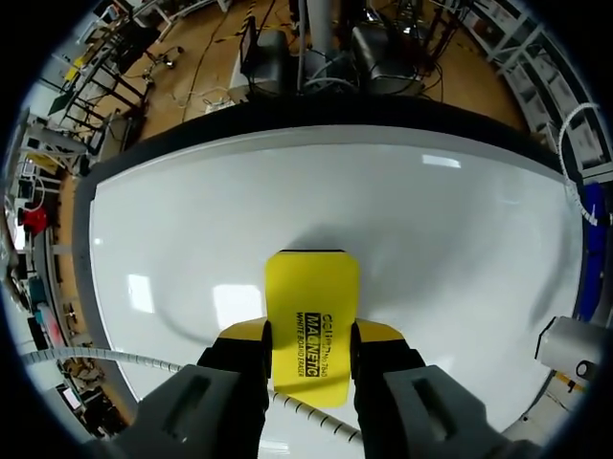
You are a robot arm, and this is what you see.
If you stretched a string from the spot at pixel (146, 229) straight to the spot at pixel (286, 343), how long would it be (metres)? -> I'd say 0.174m.
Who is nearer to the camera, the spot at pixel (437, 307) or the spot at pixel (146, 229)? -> That's the spot at pixel (437, 307).
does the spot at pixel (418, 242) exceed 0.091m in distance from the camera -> Yes
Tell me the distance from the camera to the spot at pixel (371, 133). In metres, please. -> That's 0.135m.
